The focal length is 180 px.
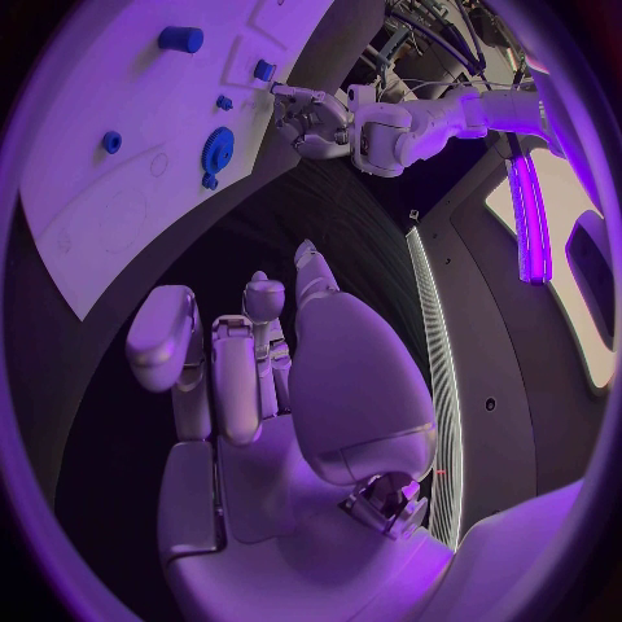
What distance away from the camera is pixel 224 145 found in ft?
0.568

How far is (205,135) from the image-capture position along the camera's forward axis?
0.484ft

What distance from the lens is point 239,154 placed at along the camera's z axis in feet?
0.775

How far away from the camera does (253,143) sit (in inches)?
9.84

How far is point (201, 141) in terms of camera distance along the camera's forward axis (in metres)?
0.149

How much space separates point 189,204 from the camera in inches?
7.72

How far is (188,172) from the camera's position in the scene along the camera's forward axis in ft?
0.529
